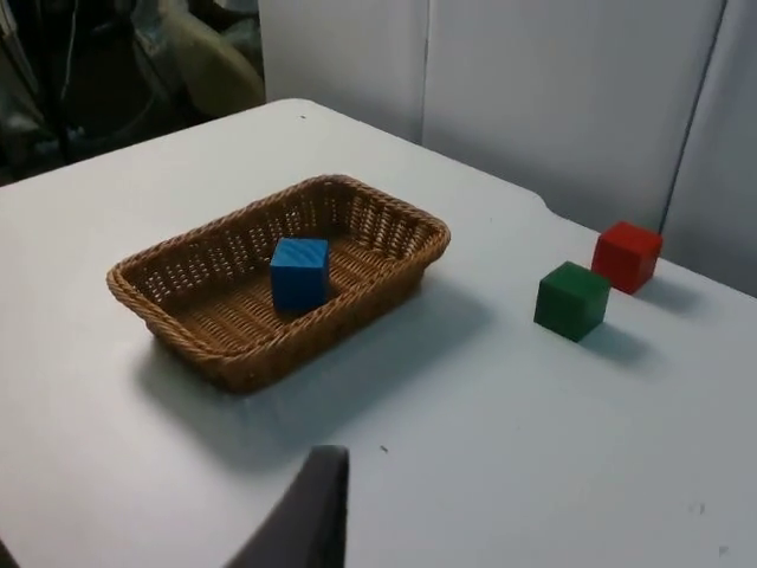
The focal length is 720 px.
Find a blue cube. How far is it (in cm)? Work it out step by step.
Pixel: (301, 273)
Opposite edges: (270, 275), (328, 275)
Apparent span = 328 - 270 = 58 px
Physical span ≈ 5.4 cm
Distance = focal length × physical span / apparent span = 720 × 5.4 / 58 = 67.0 cm
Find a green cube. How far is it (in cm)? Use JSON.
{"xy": [574, 301], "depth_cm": 66.6}
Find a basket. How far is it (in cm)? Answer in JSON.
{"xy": [235, 372], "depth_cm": 57.7}
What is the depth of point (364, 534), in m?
0.51
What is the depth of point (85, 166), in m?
0.98
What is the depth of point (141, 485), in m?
0.54
